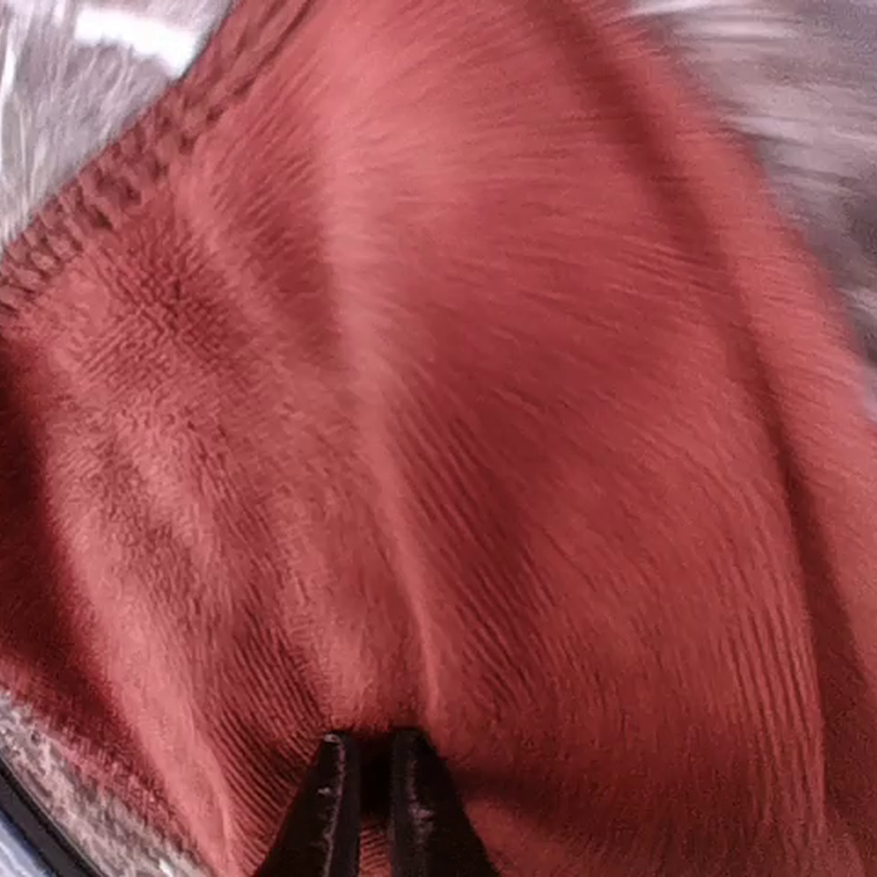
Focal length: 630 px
Gripper needs to face the cloth at (444, 401). What's the shift across and up/down? No need to be exact.
right 1 cm, up 6 cm

Distance the end effector must still advance to come level with the cloth at (444, 401)? No need to be exact.
around 1 cm

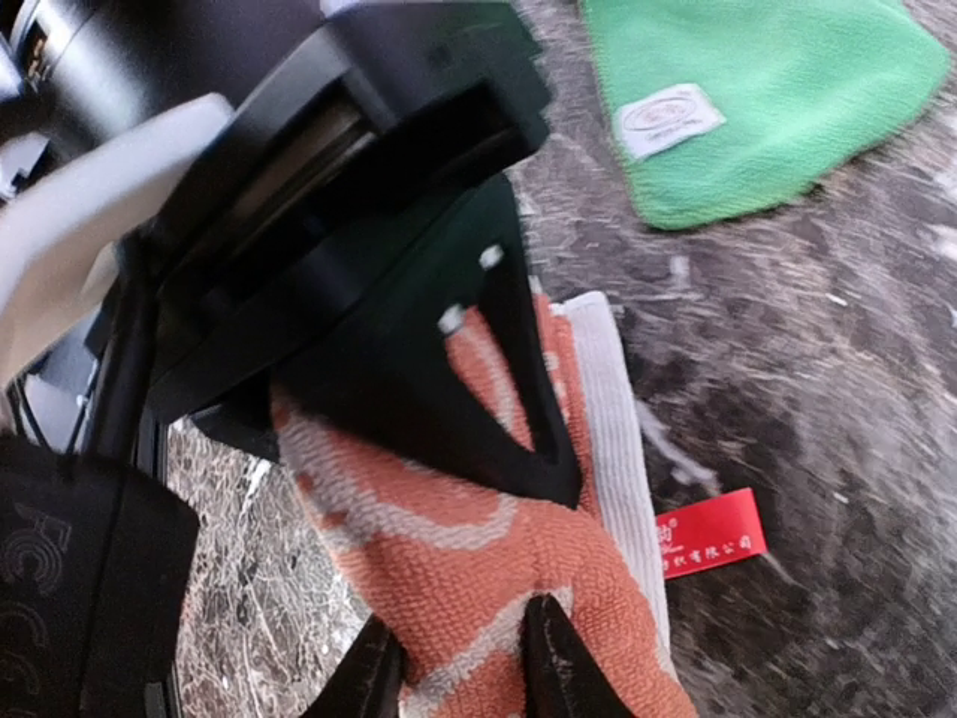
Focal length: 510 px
Gripper needs to face the red tag at (711, 543). What's the shift across and up/down? No need to be exact.
right 5 cm, up 1 cm

Distance the end effector must still advance to come level with the green towel at (763, 105)? No need to be exact.
around 9 cm

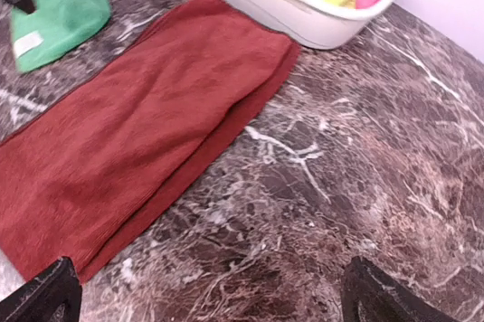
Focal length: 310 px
Gripper needs to face the small white tag at (26, 43). What's the shift across and up/down? No need to be exact.
left 22 cm, up 3 cm

Distance the end effector must still advance to come level with the small white tag at (26, 43)? No need to be exact.
around 26 cm

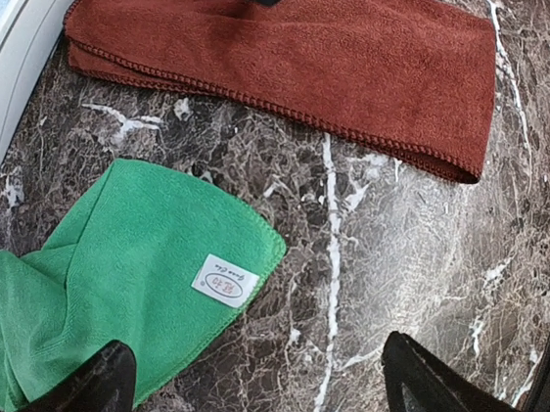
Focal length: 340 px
Distance the end effector must still advance to come level with the green towel at (134, 279)? No need to be exact.
around 9 cm

